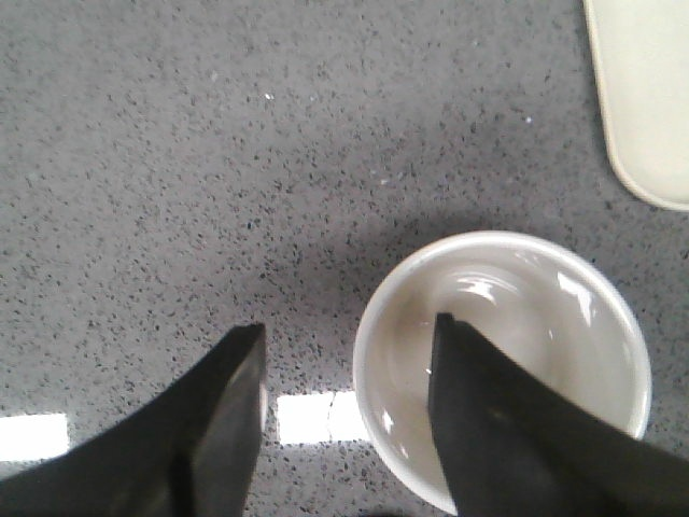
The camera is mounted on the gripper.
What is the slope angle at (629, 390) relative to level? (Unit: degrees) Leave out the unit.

61

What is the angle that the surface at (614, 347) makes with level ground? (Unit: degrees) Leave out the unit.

66

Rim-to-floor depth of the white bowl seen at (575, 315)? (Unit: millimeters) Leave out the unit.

83

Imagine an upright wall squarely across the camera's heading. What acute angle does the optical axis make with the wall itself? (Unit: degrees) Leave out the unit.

10

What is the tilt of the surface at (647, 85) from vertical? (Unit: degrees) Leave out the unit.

90

